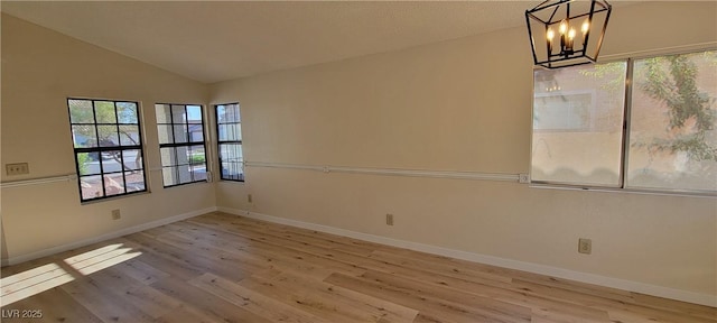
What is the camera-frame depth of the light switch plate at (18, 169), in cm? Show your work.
Edge pixels: (5, 170), (29, 168)
Real size parallel to the image plane: about 26.4 cm
Apparent size = sqrt((29 - 5)^2 + (170 - 168)^2) = 24 px
Focal length: about 310 px
Depth = focal length * real size / apparent size = 310 * 26.4 / 24 = 341.0 cm
